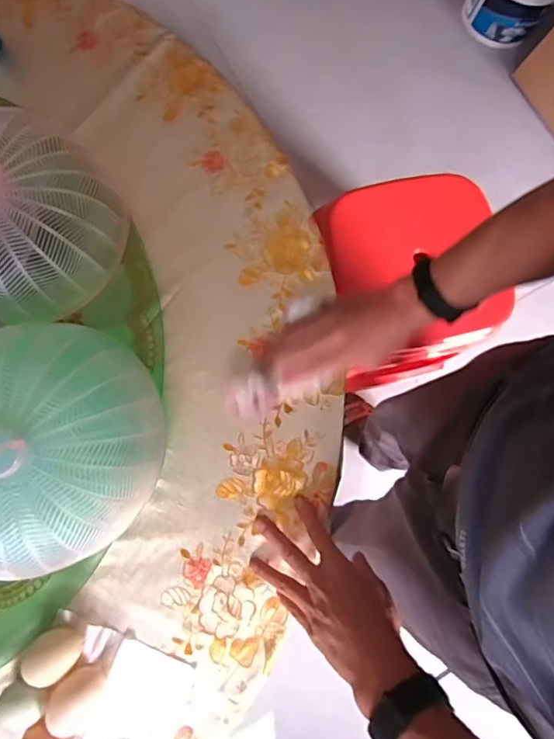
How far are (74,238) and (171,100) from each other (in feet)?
0.84

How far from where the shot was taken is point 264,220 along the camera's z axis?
62.1cm

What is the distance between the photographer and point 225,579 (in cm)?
59.5

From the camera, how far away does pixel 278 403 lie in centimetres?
60.8

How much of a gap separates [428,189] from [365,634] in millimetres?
674

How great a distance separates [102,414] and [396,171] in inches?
56.37

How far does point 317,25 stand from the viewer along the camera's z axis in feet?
4.99

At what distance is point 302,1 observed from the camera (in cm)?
148.9

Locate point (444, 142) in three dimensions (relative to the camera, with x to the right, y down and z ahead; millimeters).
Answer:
(530, -730, 1547)

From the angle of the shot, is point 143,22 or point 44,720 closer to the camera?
point 44,720

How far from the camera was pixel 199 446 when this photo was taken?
0.60m

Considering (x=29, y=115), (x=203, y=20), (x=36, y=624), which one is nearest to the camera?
(x=29, y=115)

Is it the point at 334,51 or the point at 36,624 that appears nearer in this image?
the point at 36,624

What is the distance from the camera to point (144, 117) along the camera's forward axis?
1.990 feet

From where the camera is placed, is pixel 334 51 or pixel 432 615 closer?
pixel 432 615

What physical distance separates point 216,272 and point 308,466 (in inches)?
10.03

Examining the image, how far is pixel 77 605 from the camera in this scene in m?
0.58

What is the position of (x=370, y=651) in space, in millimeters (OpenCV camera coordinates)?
(75, 229, 466)

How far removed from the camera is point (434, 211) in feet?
2.75

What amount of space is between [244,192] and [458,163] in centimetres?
119.9

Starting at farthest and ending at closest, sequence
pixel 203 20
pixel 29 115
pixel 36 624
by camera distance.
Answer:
pixel 203 20 > pixel 36 624 > pixel 29 115

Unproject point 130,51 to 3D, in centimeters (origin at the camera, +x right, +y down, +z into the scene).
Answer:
(-20.4, -44.2, 62.6)

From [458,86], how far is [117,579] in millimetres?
1653
